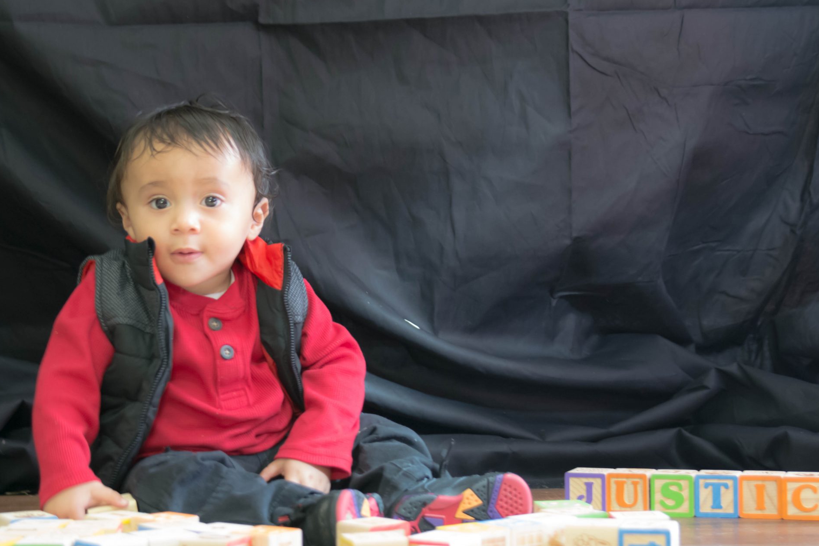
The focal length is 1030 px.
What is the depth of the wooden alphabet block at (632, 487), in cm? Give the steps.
Opposite edges: (606, 489), (649, 489)
Real span ≈ 6.1 cm
Span in pixels = 649 − 606 = 43 px
Distance from the camera = focal length × real span ÷ span in pixels = 1030 × 6.1 ÷ 43 = 146.1 cm
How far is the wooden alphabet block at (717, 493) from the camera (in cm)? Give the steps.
Opposite edges: (717, 470), (717, 517)
Real span ≈ 6.7 cm
Span in pixels = 517 − 470 = 47 px
Distance from the camera = focal length × real span ÷ span in pixels = 1030 × 6.7 ÷ 47 = 146.8 cm
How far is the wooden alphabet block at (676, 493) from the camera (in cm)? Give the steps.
Opposite edges: (673, 469), (673, 517)
Real span ≈ 6.8 cm
Span in pixels = 517 − 469 = 48 px
Distance from the camera = focal length × real span ÷ span in pixels = 1030 × 6.8 ÷ 48 = 145.9 cm
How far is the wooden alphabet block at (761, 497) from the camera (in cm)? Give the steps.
Opposite edges: (761, 471), (761, 518)
Real span ≈ 6.7 cm
Span in pixels = 518 − 471 = 47 px
Distance from the camera = focal length × real span ÷ span in pixels = 1030 × 6.7 ÷ 47 = 146.8 cm
